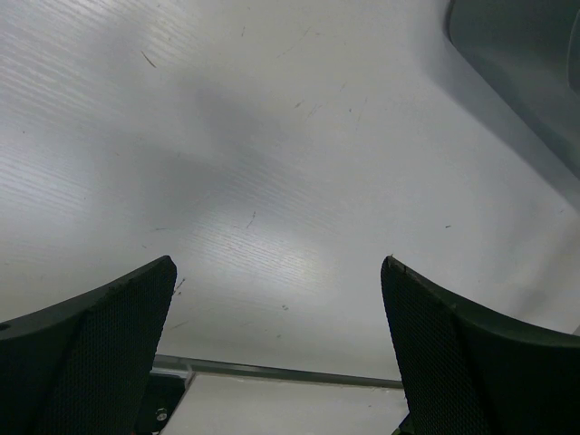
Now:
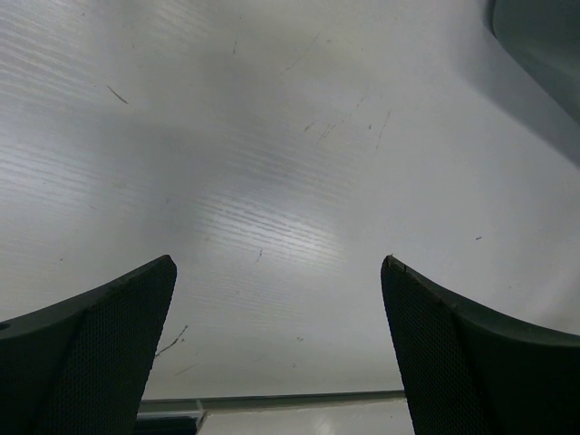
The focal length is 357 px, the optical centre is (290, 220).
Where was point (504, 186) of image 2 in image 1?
[468, 178]
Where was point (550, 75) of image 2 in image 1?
[496, 75]
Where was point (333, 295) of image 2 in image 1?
[316, 266]
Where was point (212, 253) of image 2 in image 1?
[212, 209]
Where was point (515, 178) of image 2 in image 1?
[477, 171]
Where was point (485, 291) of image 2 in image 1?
[456, 281]
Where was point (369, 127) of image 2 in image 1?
[349, 110]
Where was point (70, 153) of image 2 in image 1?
[104, 104]
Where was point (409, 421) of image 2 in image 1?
[386, 415]
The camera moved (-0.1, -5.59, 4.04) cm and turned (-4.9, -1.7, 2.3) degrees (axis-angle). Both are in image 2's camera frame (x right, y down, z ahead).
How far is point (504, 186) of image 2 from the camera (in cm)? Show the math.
Same point in image 1: (468, 178)
Lens distortion: small
Without the rotation = (468, 178) rotated by (4.9, 1.7, -2.3) degrees = (482, 138)
Disparity in y = 138 - 186 = -48 px
Pixels from centre = 138 - 220 = -82 px
Depth = (focal length · move down - pixels from centre · move ahead) / disparity = (357 · (-5.59) - (-82) · 4.04) / (-48) = (-1995.63 - (-331.28)) / (-48) = -1664.35 / (-48) = 34.7 cm
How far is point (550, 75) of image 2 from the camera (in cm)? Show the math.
Same point in image 1: (496, 75)
Lens distortion: small
Without the rotation = (496, 75) rotated by (4.9, 1.7, -2.3) degrees = (512, 26)
Disparity in y = 26 - 75 = -49 px
Pixels from centre = 26 - 220 = -194 px
Depth = (focal length · move down - pixels from centre · move ahead) / disparity = (357 · (-5.59) - (-194) · 4.04) / (-49) = (-1995.63 - (-783.76)) / (-49) = -1211.87 / (-49) = 24.7 cm
